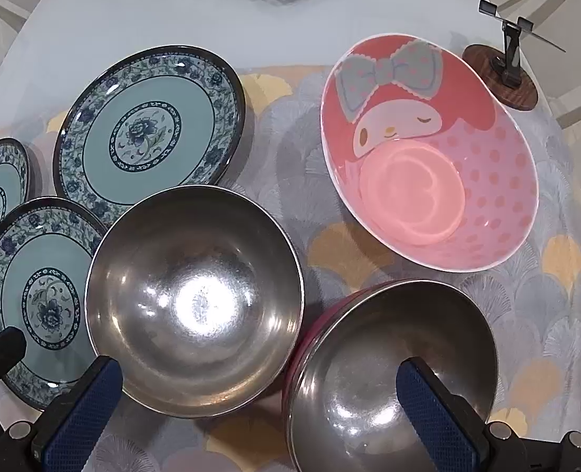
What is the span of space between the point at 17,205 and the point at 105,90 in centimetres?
14.6

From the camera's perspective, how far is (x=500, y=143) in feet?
0.581

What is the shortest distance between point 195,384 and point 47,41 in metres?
0.504

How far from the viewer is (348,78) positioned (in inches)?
6.86

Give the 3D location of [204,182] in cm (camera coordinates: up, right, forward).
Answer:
(3.9, -6.0, 22.2)

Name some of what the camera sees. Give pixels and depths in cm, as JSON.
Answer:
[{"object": "steel bowls", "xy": [195, 300], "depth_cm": 17.3}]

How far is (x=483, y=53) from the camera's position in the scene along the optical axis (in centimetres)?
25.8

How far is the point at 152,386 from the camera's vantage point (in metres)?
0.149

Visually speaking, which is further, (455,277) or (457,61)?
(455,277)

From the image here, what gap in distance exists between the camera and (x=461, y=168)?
21.8 cm

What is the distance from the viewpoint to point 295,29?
0.914 feet

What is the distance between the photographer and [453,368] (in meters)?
0.153

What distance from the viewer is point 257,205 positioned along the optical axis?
0.163 m

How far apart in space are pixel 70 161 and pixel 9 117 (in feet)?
0.590

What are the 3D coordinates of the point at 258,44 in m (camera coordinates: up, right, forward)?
(0.185, -0.026, 0.271)

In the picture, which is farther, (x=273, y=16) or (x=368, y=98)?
(x=273, y=16)

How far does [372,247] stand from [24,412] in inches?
13.25

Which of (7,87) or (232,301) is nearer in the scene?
(232,301)
